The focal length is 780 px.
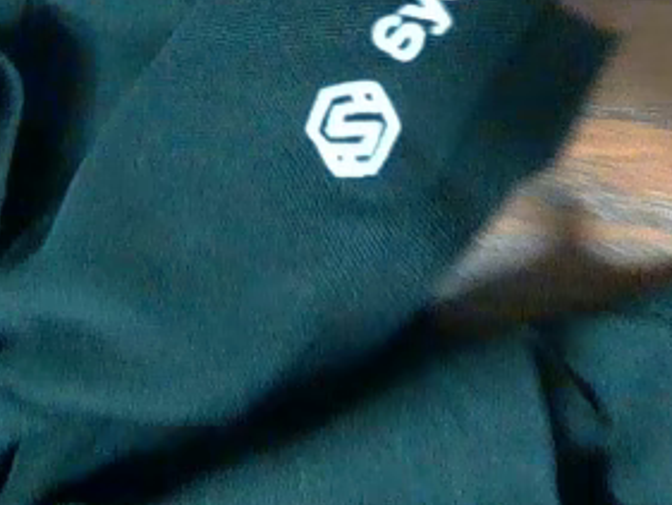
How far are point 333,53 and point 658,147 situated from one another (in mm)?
68

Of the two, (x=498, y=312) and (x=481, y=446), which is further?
(x=498, y=312)

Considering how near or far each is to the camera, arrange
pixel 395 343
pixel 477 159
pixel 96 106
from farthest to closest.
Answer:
pixel 96 106 > pixel 395 343 > pixel 477 159

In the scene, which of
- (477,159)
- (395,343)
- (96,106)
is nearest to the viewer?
(477,159)

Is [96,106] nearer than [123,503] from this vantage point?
No

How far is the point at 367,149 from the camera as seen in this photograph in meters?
0.147

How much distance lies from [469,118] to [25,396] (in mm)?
111

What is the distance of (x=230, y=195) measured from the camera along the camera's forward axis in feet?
0.519

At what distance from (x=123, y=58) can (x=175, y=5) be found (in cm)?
1.9

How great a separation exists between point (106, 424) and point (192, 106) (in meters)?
0.071

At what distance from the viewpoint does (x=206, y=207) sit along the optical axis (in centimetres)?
16.0

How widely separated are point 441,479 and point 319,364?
34 mm

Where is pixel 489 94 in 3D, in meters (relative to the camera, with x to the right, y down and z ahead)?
(0.028, -0.029, 0.141)

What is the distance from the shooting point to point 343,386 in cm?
16.4

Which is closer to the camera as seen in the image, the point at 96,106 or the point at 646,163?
the point at 646,163

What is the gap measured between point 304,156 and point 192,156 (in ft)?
0.081

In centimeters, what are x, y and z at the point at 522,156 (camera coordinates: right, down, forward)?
(3.5, -1.8, 14.3)

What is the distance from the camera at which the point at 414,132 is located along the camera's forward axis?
0.472 feet

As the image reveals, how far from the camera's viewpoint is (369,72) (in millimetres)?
145

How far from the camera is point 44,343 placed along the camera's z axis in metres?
0.171

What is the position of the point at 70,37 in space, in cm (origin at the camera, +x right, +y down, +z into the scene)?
(-6.6, -5.4, 20.2)

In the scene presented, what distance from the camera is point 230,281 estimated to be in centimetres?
15.9

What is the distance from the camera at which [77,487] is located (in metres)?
0.177
